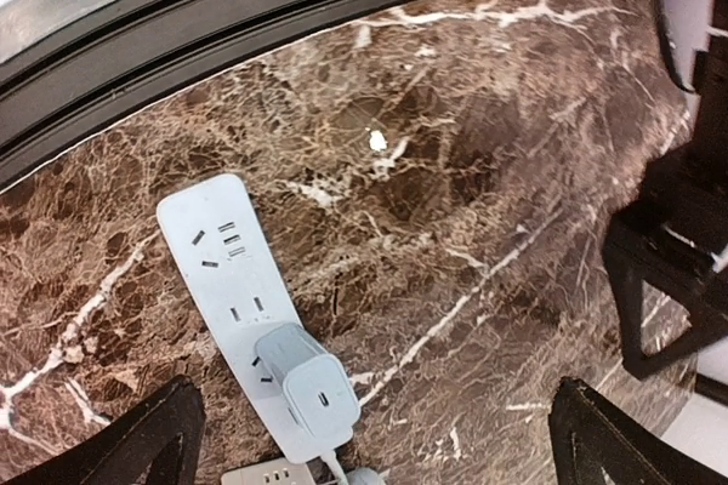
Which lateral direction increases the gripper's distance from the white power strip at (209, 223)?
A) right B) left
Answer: A
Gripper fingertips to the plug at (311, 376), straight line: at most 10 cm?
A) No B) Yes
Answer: B
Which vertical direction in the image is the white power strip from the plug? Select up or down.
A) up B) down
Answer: A
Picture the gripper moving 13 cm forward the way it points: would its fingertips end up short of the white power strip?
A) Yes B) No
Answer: B
